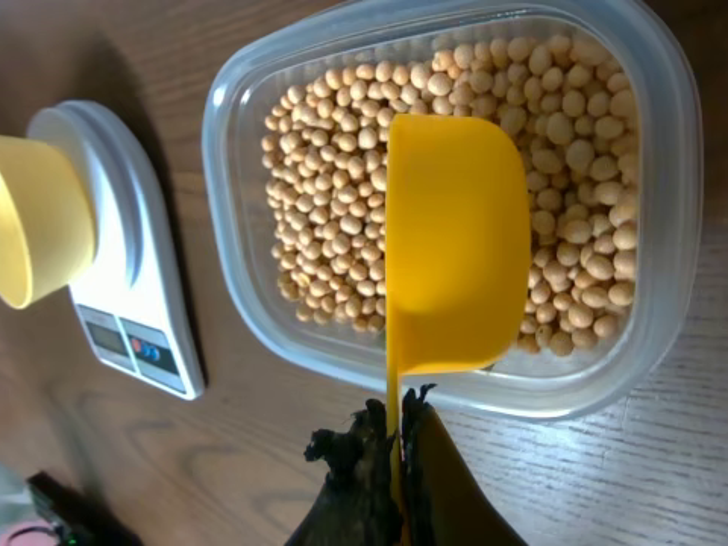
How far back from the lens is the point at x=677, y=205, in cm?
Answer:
10.3
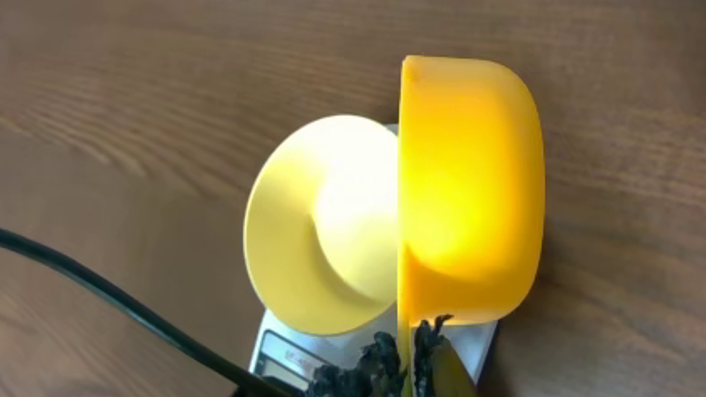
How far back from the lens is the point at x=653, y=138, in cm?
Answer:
28.8
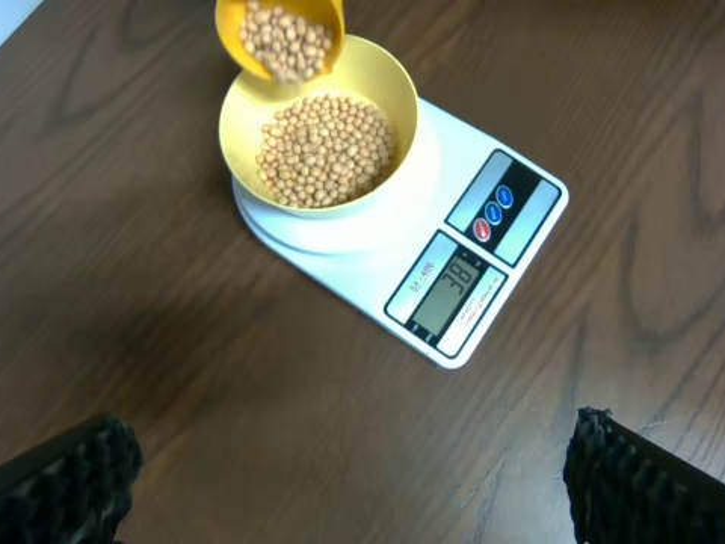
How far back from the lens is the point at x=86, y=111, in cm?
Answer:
40.1
